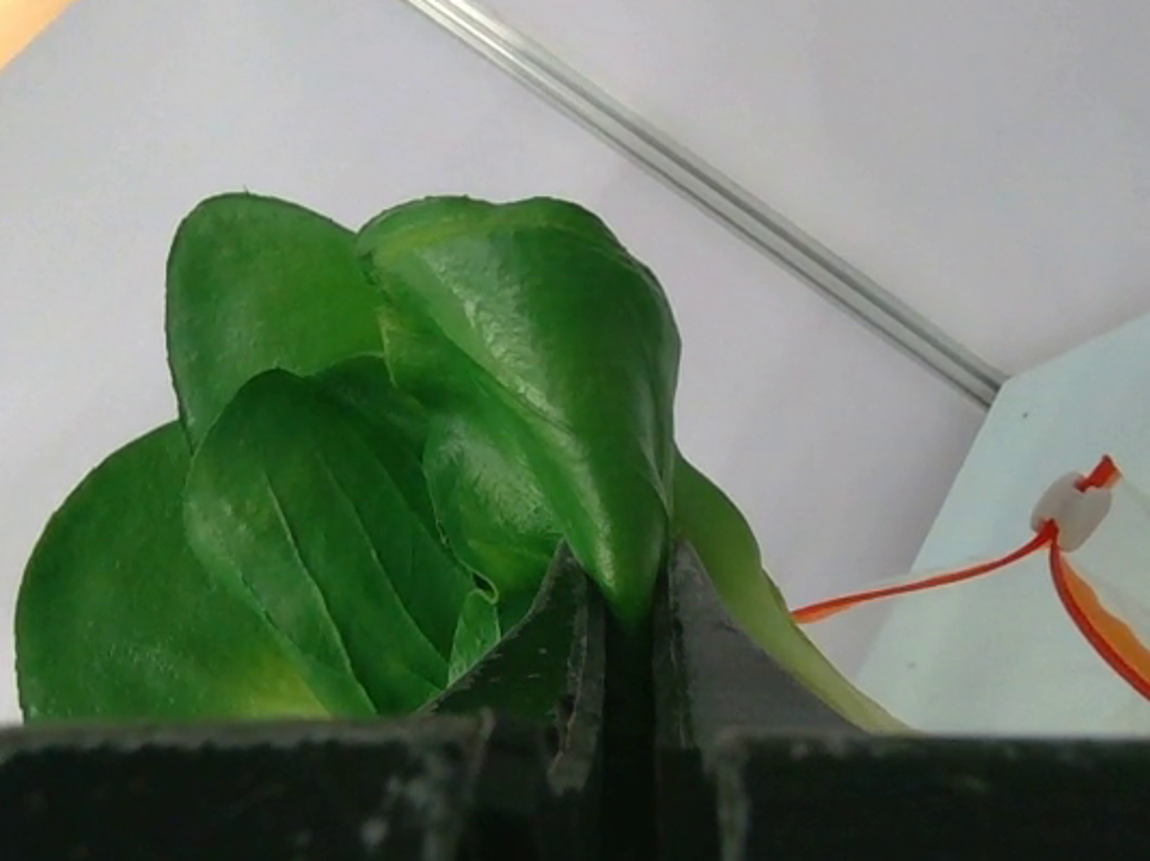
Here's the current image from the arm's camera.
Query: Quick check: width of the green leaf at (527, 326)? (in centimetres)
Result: 3.5
